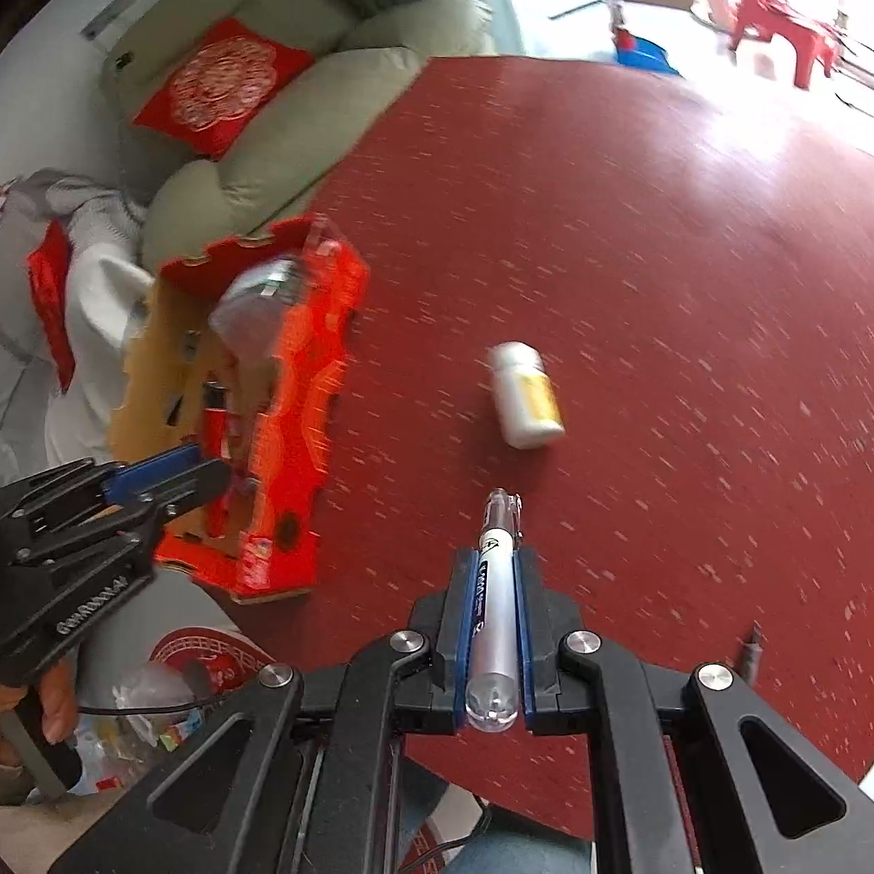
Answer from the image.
(1) Which is true of the white marker near (x=494, y=645) compared with the small white bottle near (x=528, y=415): it is farther from the camera, or it is closer to the camera?
A: farther B: closer
Solution: B
(2) Does the small white bottle near (x=528, y=415) come in narrower than 8 centimeters?
A: Yes B: No
Solution: A
(3) The white marker near (x=494, y=645) doesn't move. Which direction in the frame, up or down, does the small white bottle near (x=528, y=415) have to travel to reach it?
A: down B: up
Solution: A
